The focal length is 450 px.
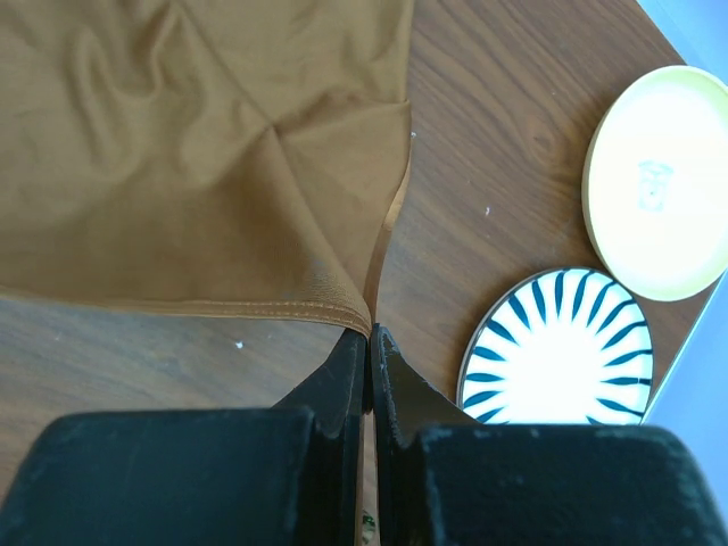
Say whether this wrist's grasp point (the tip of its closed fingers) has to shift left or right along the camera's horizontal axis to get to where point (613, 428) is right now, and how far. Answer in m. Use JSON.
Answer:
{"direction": "right", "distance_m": 0.019}

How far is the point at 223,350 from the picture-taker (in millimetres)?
304

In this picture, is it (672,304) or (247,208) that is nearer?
(247,208)

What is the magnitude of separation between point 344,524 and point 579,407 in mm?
399

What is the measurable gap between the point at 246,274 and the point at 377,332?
0.17 meters

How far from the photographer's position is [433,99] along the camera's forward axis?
1.091 feet

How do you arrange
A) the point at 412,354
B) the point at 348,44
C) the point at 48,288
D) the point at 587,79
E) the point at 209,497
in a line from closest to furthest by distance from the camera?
the point at 209,497, the point at 48,288, the point at 348,44, the point at 412,354, the point at 587,79

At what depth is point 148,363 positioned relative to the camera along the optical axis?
0.29 m

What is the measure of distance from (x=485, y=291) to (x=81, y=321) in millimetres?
288

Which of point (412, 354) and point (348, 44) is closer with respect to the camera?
point (348, 44)

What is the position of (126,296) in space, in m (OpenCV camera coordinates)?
(-0.149, 0.010, 0.269)

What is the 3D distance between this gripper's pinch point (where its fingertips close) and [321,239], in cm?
15.0

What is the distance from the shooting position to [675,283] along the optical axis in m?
0.41

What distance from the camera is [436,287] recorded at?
0.35 metres

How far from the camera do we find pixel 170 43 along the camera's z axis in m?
0.27

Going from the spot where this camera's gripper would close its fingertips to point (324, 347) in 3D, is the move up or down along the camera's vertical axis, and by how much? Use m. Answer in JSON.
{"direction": "down", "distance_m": 0.031}

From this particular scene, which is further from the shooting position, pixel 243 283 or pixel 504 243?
pixel 504 243

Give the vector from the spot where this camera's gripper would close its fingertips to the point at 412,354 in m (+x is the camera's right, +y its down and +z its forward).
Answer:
(0.032, 0.040, 0.201)

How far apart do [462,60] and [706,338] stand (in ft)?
1.27

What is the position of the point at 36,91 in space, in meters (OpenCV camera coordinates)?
(-0.189, -0.106, 0.249)

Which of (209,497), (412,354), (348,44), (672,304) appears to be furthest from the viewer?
(672,304)

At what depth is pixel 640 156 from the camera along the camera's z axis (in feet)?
1.30

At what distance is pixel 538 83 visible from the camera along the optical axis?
36.0cm

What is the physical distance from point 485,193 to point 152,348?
267mm

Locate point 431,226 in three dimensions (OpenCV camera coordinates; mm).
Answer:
(45, -41, 344)

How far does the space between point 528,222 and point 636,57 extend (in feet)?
0.59

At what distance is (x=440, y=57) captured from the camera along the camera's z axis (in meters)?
0.33
